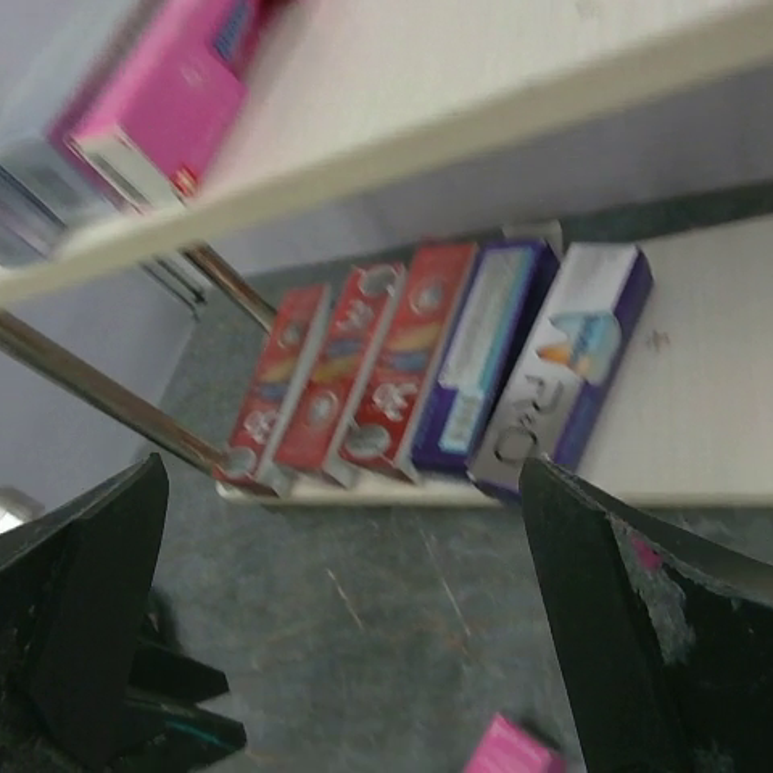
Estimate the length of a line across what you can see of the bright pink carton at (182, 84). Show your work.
Actual size ≈ 4.5 cm
Edges: (134, 50), (233, 122)
Apparent size = √((233 − 134)² + (122 − 50)²) = 122 px
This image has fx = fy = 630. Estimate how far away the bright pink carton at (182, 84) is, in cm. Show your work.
Distance = focal length × actual size ÷ apparent size = 630 × 4.5 ÷ 122 = 23.2 cm
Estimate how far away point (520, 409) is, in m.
0.398
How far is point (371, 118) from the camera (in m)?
0.197
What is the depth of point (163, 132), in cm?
22.7
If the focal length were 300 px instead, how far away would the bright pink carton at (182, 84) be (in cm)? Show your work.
Distance = focal length × actual size ÷ apparent size = 300 × 4.5 ÷ 122 = 11.1 cm
